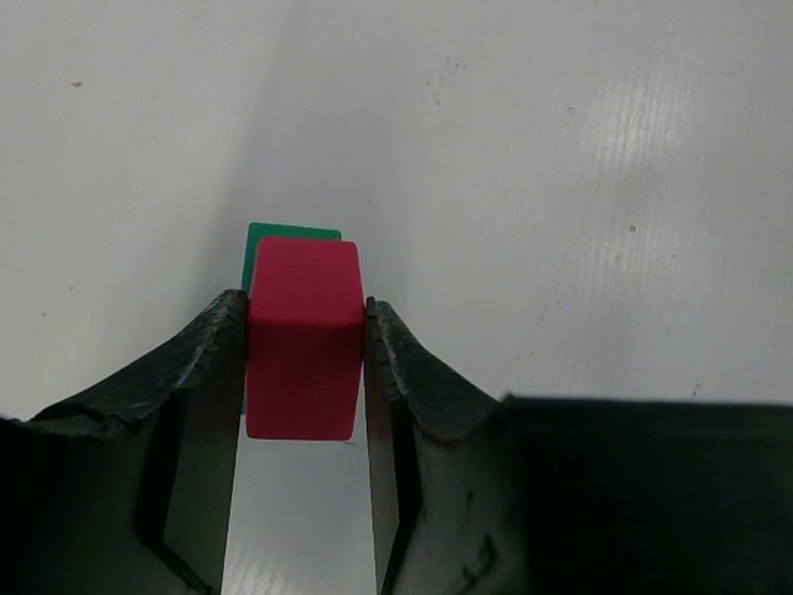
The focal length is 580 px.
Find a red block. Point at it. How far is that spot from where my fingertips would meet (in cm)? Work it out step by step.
Where the fingertips would meet: pixel (306, 313), depth ≈ 14.9 cm
Red block: pixel (308, 305), depth ≈ 14.9 cm
Forward = object depth − fingertip depth = 14.9 − 14.9 = 0.0 cm
Right of the fingertips ≈ 0.1 cm
Down from the fingertips ≈ -0.2 cm
Distance = √(forward² + right² + down²) = √(0.0² + 0.1² + (-0.2)²) = 0.2 cm
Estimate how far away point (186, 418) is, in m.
0.086
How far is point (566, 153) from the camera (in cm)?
27.6
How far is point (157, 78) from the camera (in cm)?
27.3
